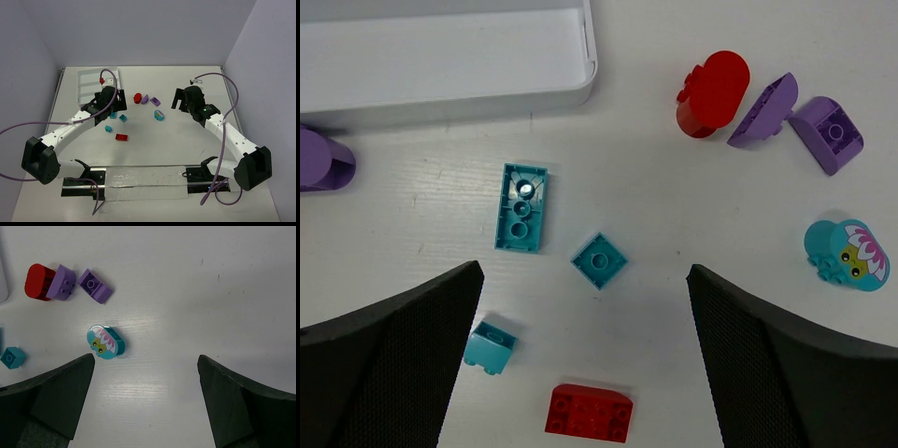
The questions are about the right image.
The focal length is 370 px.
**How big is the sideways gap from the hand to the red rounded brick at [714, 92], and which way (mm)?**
91 mm right

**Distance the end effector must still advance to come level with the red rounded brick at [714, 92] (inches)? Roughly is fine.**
7 in

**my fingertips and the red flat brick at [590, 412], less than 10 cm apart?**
nope

